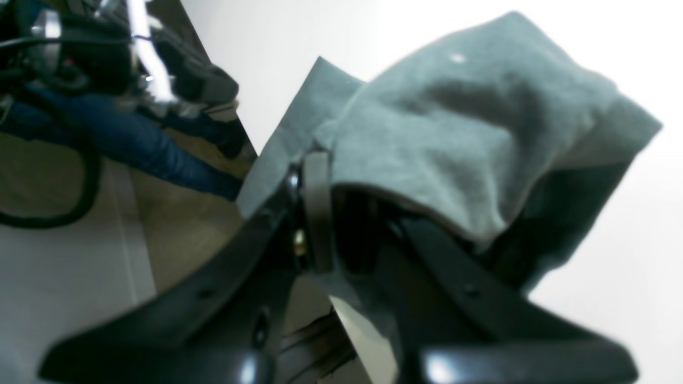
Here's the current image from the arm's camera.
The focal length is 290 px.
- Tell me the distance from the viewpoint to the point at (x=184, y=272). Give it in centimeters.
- Around 126.8 cm.
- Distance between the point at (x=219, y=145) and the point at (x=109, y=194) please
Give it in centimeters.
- 56.8 cm or so.
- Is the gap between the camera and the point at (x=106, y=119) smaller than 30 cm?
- No.
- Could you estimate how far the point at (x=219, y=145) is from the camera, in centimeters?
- 124.8 cm or so.
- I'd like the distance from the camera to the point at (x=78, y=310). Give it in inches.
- Its depth is about 40.9 in.
